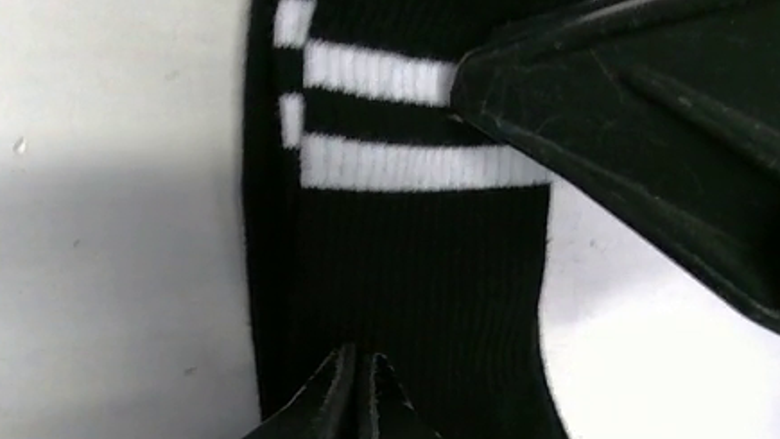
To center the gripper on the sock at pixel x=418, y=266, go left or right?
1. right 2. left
1. right
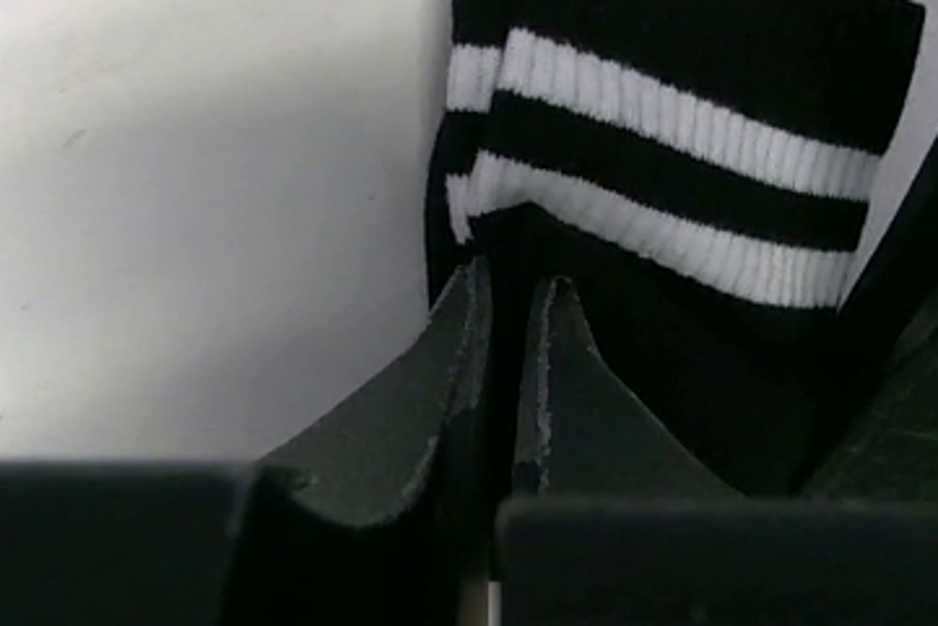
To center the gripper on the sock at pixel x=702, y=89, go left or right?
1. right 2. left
1. right
